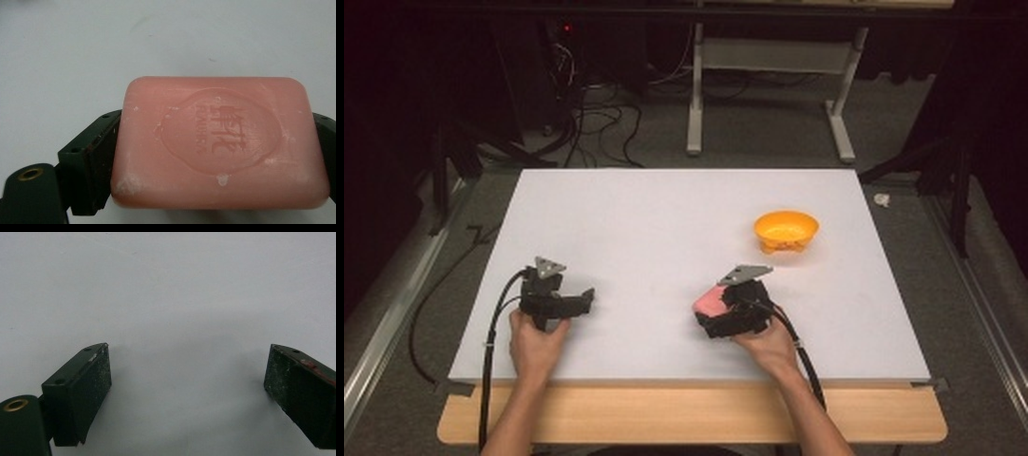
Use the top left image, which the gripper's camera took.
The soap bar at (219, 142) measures 0.049 metres across.
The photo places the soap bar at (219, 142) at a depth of 0.072 metres.
